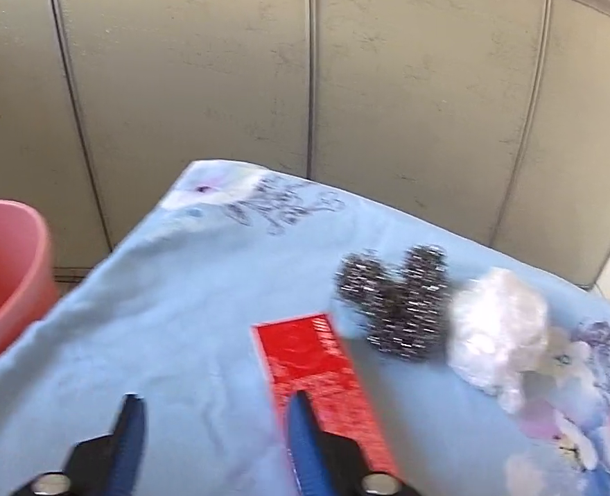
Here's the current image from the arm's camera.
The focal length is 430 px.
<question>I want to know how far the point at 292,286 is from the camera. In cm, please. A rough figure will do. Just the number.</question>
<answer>27</answer>
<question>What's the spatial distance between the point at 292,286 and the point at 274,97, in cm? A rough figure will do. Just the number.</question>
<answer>47</answer>
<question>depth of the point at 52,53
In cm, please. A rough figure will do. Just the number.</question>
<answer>56</answer>
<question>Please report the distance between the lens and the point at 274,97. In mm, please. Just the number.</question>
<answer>656</answer>
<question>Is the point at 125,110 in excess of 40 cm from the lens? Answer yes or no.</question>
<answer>Yes</answer>
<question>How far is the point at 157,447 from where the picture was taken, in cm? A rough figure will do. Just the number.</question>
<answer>17</answer>
